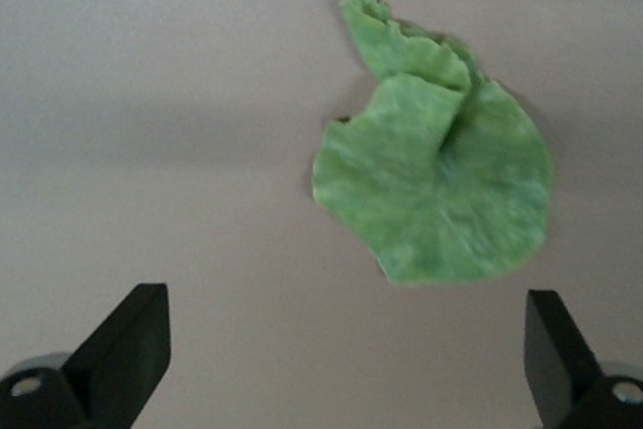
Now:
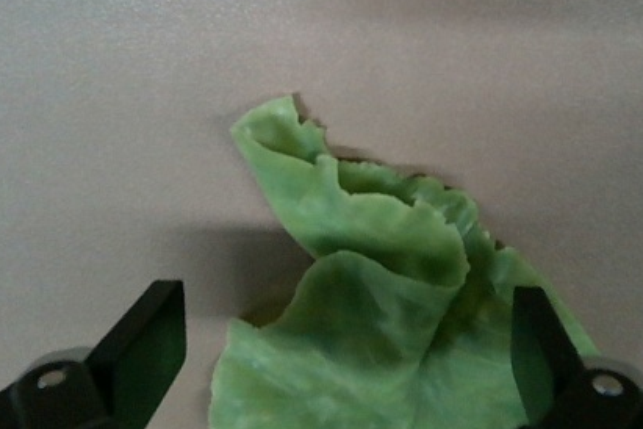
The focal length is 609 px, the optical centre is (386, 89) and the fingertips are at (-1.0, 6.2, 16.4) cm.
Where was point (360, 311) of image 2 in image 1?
[409, 110]
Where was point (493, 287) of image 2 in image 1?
[483, 103]
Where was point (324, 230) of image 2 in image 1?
[388, 65]
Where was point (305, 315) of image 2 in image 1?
[375, 114]
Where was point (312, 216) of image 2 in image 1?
[382, 57]
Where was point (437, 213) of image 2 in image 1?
[454, 54]
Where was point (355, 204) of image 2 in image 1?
[410, 44]
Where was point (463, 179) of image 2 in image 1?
[468, 40]
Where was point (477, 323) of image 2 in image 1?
[474, 124]
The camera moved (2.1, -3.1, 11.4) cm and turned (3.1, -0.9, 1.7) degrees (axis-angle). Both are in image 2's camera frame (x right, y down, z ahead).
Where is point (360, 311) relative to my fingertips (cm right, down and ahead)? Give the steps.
Match in image 1: (409, 110)
Lens distortion: small
Without the rotation = (409, 110) rotated by (-3.1, 0.9, -1.7) degrees = (420, 142)
Parallax in y = 142 - 311 = -169 px
Pixels from centre = 142 - 89 = 53 px
Depth = (focal length · move down - pixels from centre · move ahead) / parallax = (609 · (-3.1) - 53 · 11.4) / (-169) = (-1887.9 - 604.2) / (-169) = -2492.1 / (-169) = 14.7 cm
Right of the camera = (x - centre x) · depth / focal length = (360 - 386) · 14.7 / 609 = -0.6 cm
Down from the camera = (y - centre y) · depth / focal length = (311 - 89) · 14.7 / 609 = 5.4 cm
From the fingertips = (right, down, depth) - fingertips = (-0.6, 5.4, 14.7) - (-1.0, 6.2, 16.4) = (0.4, -0.8, -1.7) cm
Is that point where the fingertips would close? yes
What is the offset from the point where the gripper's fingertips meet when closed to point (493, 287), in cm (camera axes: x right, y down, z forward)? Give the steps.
Match in image 1: (483, 103)
Lens distortion: small
Without the rotation = (483, 103) rotated by (-3.1, 0.9, -1.7) degrees = (494, 133)
Parallax in y = 133 - 287 = -154 px
Pixels from centre = 133 - 89 = 44 px
Depth = (focal length · move down - pixels from centre · move ahead) / parallax = (609 · (-3.1) - 44 · 11.4) / (-154) = (-1887.9 - 501.6) / (-154) = -2389.5 / (-154) = 15.5 cm
Right of the camera = (x - centre x) · depth / focal length = (493 - 386) · 15.5 / 609 = 2.7 cm
Down from the camera = (y - centre y) · depth / focal length = (287 - 89) · 15.5 / 609 = 5.0 cm
From the fingertips = (right, down, depth) - fingertips = (2.7, 5.0, 15.5) - (-1.0, 6.2, 16.4) = (3.7, -1.2, -0.9) cm
Is that point where the fingertips would close? maybe
